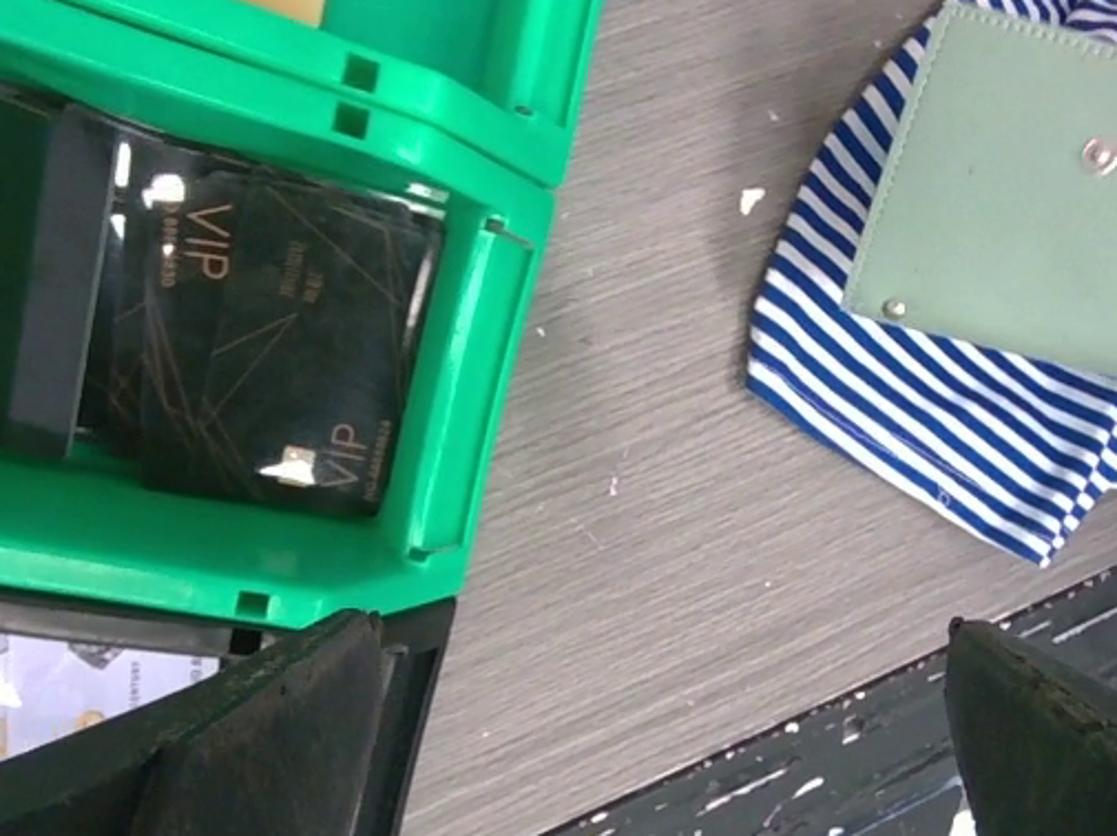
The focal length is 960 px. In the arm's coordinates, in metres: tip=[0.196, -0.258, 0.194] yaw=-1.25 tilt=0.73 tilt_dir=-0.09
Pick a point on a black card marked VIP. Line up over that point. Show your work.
Black card marked VIP: pixel (270, 339)
Going straight down, the gripper lands at: (483, 468)
Error right in the picture: about -0.060 m
Error up in the picture: about 0.042 m
Picture right, in the arm's axes = (cos(yaw), sin(yaw)) = (cos(-1.25), sin(-1.25)) = (0.315, -0.949)
Picture up, in the arm's axes = (-sin(yaw), cos(yaw)) = (0.949, 0.315)
Move = error right * picture right + error up * picture up = -0.060 * (0.315, -0.949) + 0.042 * (0.949, 0.315) = (0.021, 0.070) m
New position = tip + move = (0.196, -0.258) + (0.021, 0.070) = (0.217, -0.188) m
Distance to move = sqrt(0.021^2 + 0.070^2) = 0.073 m
Lined up already (within 0.02 m)? 0.073 >= 0.02, so no
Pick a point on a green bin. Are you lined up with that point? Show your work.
Green bin: pixel (182, 560)
Going straight down, the gripper lands at: (483, 468)
Error right in the picture: about -0.082 m
Error up in the picture: about -0.008 m
Picture right, in the arm's axes = (cos(yaw), sin(yaw)) = (cos(-1.25), sin(-1.25)) = (0.315, -0.949)
Picture up, in the arm's axes = (-sin(yaw), cos(yaw)) = (0.949, 0.315)
Move = error right * picture right + error up * picture up = -0.082 * (0.315, -0.949) + (-0.008) * (0.949, 0.315) = (-0.033, 0.075) m
New position = tip + move = (0.196, -0.258) + (-0.033, 0.075) = (0.163, -0.183) m
Distance to move = sqrt((-0.033)^2 + 0.075^2) = 0.082 m
Lined up (within 0.02 m)? 0.082 >= 0.02, so no
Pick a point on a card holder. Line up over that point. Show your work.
Card holder: pixel (1089, 195)
Going straight down, the gripper lands at: (483, 468)
Error right in the picture: about 0.136 m
Error up in the picture: about 0.078 m
Picture right, in the arm's axes = (cos(yaw), sin(yaw)) = (cos(-1.25), sin(-1.25)) = (0.315, -0.949)
Picture up, in the arm's axes = (-sin(yaw), cos(yaw)) = (0.949, 0.315)
Move = error right * picture right + error up * picture up = 0.136 * (0.315, -0.949) + 0.078 * (0.949, 0.315) = (0.117, -0.104) m
New position = tip + move = (0.196, -0.258) + (0.117, -0.104) = (0.313, -0.362) m
Distance to move = sqrt(0.117^2 + (-0.104)^2) = 0.157 m
Lined up already (within 0.02 m)? 0.157 >= 0.02, so no
